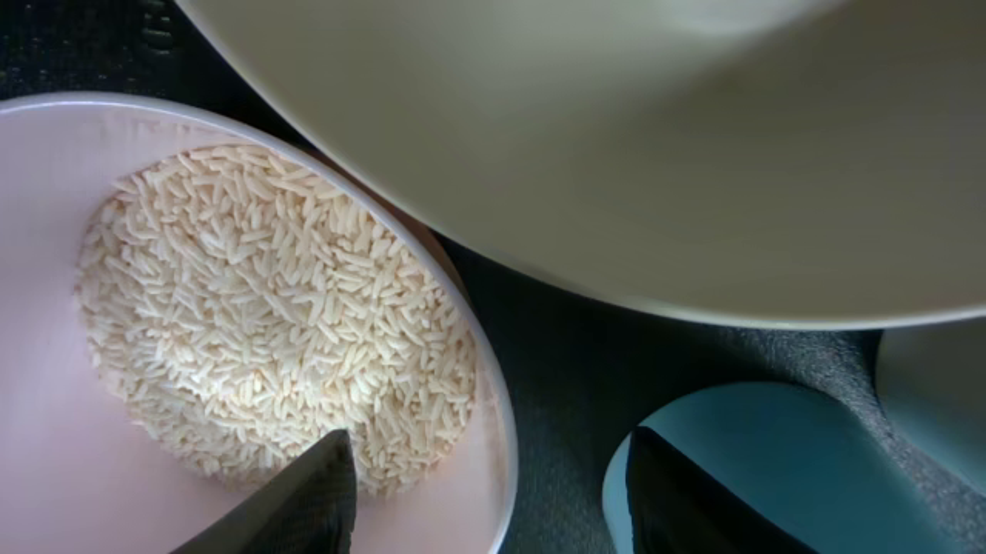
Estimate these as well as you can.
how far sideways is the rice from the tool tip
Give it in cm. Count left as positive.
+4.8

how far away is the rice from the camera in this shot
Give it in cm.
11.3

In the camera on the hand, the rice is how much up or down from the gripper center line? Give it in cm. Count down as positive.
-1.1

